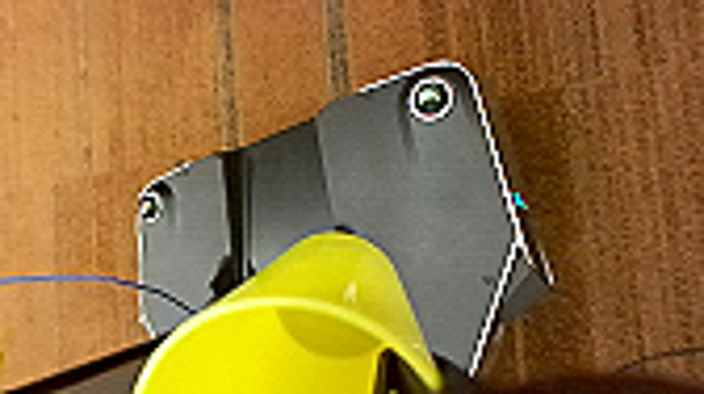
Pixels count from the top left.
### At what distance from the camera does the plain yellow plastic bowl at pixel [295, 324] appear (cm)? Tell me briefly.
15.9 cm from the camera.

### At what distance from the camera does the surface at [23, 245] appear (cm)? Tell me briefly.
137.9 cm from the camera.

### At what distance from the camera does the surface at [199, 31] appear (cm)? Tell me briefly.
102.5 cm from the camera.

### At what distance from the camera does the surface at [555, 144] appear (cm)? Tell me briefly.
66.5 cm from the camera.

### At what distance from the camera does the surface at [429, 345] appear (cm)? Tell me briefly.
45.2 cm from the camera.

### At what distance from the camera does the surface at [693, 299] appear (cm)? Tell me briefly.
58.3 cm from the camera.

